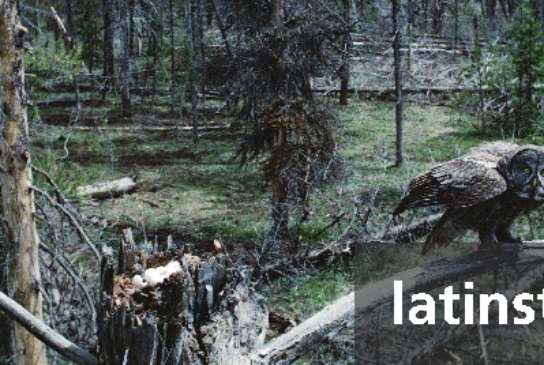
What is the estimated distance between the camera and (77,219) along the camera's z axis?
20.5 ft

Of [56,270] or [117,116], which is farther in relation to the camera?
[117,116]

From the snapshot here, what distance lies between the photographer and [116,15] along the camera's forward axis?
24339 mm

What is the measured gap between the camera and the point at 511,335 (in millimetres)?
8702

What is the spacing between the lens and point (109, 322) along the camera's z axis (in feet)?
7.96

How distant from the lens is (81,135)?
21.3 meters

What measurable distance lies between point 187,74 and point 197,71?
201 cm

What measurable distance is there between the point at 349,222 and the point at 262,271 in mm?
2276

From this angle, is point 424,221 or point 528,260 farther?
point 424,221

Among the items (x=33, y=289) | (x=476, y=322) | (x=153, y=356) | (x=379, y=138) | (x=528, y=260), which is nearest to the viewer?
(x=153, y=356)

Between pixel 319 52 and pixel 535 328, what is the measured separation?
20.4 feet

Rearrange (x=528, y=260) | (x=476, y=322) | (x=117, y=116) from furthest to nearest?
(x=117, y=116) > (x=476, y=322) > (x=528, y=260)

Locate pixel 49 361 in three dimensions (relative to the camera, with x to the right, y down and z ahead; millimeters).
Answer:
(-2401, 1936, 7835)

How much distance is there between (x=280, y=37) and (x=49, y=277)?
22.4 feet

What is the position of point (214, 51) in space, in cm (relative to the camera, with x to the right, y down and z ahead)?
(-178, -413, 2217)

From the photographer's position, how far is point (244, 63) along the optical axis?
42.1 ft

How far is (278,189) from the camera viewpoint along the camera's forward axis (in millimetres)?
12035

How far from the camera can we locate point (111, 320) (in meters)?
2.42

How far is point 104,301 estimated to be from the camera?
2520 millimetres

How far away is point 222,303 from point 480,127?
1895 cm

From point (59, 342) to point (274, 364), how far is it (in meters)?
0.71

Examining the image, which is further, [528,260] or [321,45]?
[321,45]

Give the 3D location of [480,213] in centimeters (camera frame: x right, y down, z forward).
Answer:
(129, 19, 434)
